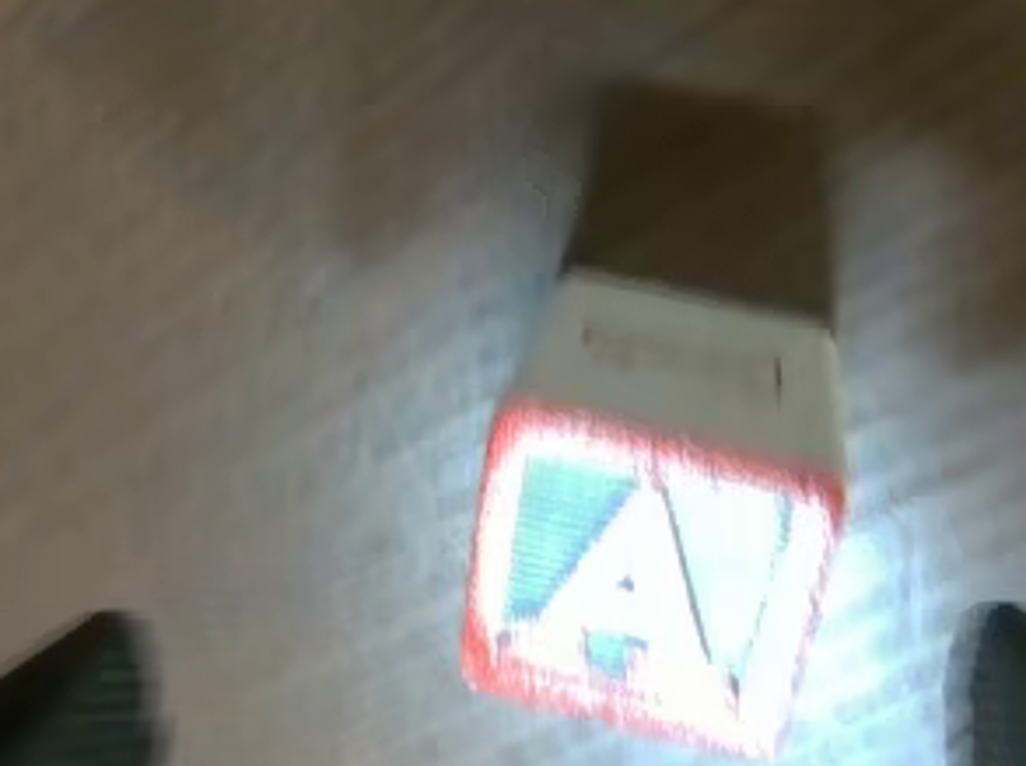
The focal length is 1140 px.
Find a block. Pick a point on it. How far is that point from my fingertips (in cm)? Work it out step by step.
Where the fingertips would meet: pixel (537, 698), depth: about 9.5 cm
Block: pixel (663, 477), depth: about 9.2 cm
Forward = object depth - fingertip depth = 9.2 - 9.5 = -0.3 cm
Right of the fingertips: about 1.0 cm
Down from the fingertips: about -1.9 cm
Distance = sqrt(forward^2 + right^2 + down^2) = sqrt((-0.3)^2 + 1.0^2 + (-1.9)^2) = 2.2 cm
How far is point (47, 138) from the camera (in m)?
0.124
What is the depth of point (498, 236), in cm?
11.8
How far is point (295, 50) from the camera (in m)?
0.115
